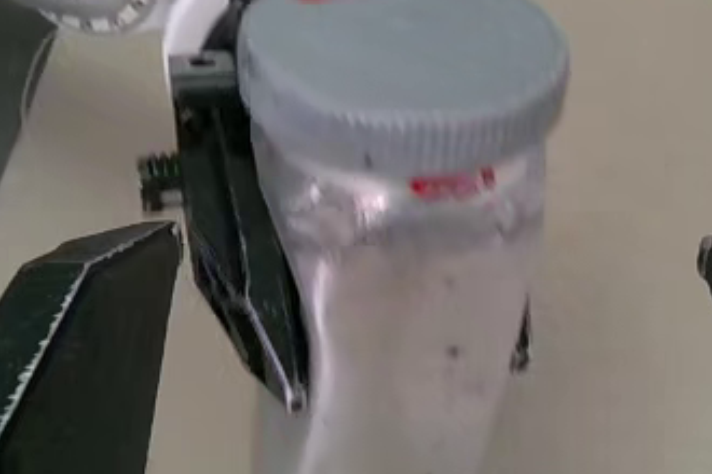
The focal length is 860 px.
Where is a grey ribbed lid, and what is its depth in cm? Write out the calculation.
Location: (415, 70)
Endpoints: (240, 68), (566, 68)
Size in pixels = 566 − 240 = 326 px
True size ≈ 4.8 cm
Depth = focal length × true size / size in pixels = 860 × 4.8 / 326 = 12.7 cm
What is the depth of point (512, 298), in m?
0.141
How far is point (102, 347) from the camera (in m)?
0.076
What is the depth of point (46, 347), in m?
0.066
